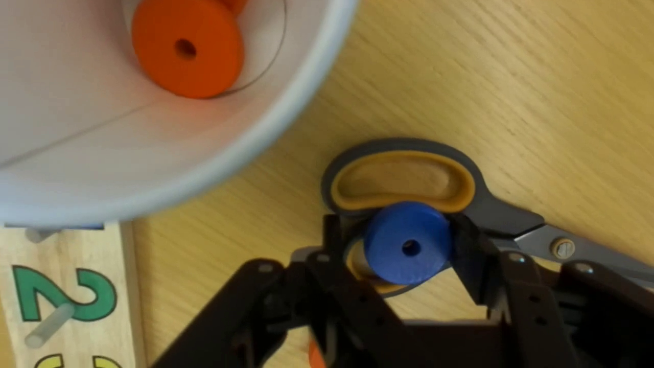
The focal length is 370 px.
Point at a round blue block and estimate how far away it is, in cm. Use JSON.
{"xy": [407, 239], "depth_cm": 15.4}
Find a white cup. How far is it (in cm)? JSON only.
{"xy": [116, 147], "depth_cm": 8.3}
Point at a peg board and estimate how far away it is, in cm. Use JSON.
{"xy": [75, 269], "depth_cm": 16.1}
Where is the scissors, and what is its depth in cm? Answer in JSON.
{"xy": [516, 228], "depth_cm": 17.5}
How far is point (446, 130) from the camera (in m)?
0.164
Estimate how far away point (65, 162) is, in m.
0.072
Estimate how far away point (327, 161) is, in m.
0.166
